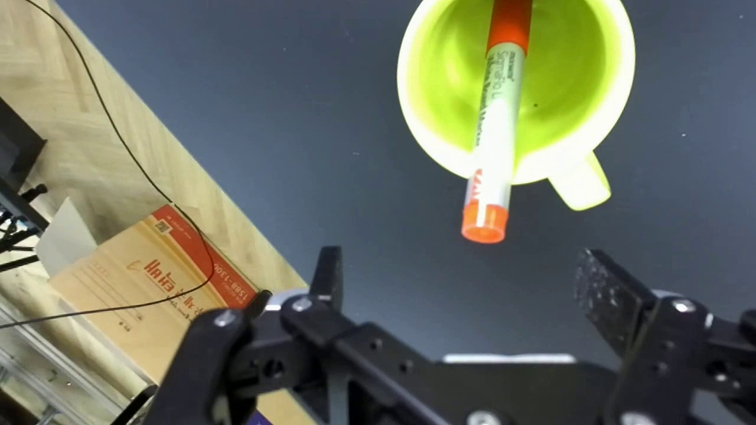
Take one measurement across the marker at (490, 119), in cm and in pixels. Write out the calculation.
True span ≈ 1.5 cm
Edges: (478, 118), (515, 122)
Span in the image = sqrt((515 - 478)^2 + (122 - 118)^2) = 37 px
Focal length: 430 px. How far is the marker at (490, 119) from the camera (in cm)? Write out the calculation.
Depth = focal length * true span / span in the image = 430 * 1.5 / 37 = 17.4 cm
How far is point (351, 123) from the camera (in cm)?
29.4
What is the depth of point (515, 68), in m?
0.186
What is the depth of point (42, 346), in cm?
227.9
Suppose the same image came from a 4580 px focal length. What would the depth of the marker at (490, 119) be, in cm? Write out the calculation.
Depth = focal length * true span / span in the image = 4580 * 1.5 / 37 = 185.7 cm
